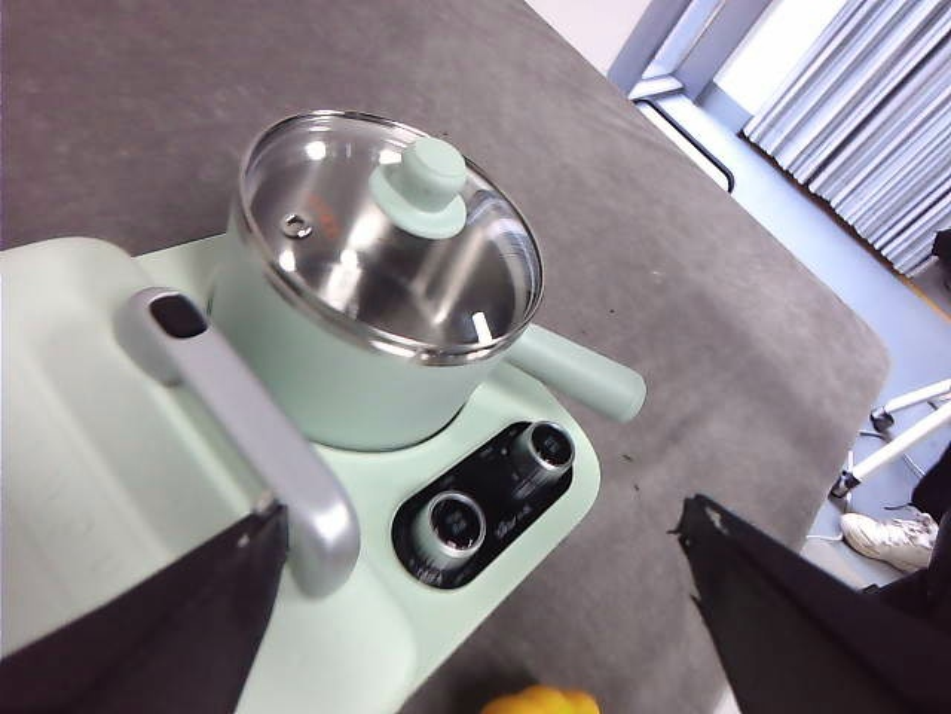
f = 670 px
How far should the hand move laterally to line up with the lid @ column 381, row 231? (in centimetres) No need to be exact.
left: 5
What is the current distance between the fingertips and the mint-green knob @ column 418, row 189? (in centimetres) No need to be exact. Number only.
21
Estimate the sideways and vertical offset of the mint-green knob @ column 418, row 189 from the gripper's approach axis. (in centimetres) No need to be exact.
left: 3 / up: 4
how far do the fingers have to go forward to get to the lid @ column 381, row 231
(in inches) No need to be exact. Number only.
8
